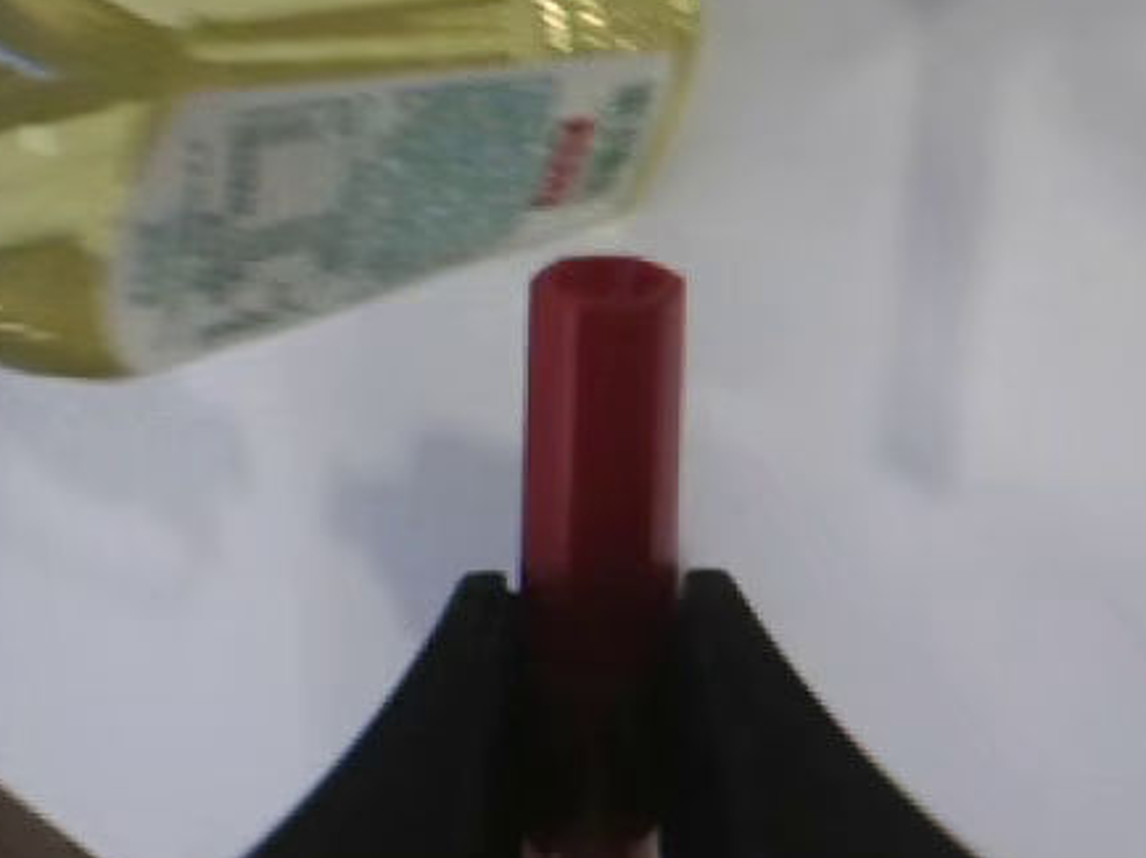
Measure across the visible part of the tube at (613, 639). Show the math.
Physical size ≈ 1.1 cm
Edge pixels: (525, 637), (663, 641)
Size in the image = √((663 − 525)² + (641 − 637)²) = 138 px
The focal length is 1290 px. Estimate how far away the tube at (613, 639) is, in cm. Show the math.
Depth = focal length × physical size ÷ size in the image = 1290 × 1.1 ÷ 138 = 10.3 cm
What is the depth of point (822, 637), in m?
0.270
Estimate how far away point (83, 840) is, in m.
0.542
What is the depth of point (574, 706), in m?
0.103
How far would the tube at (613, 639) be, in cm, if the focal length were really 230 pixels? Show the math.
Depth = focal length × physical size ÷ size in the image = 230 × 1.1 ÷ 138 = 1.8 cm
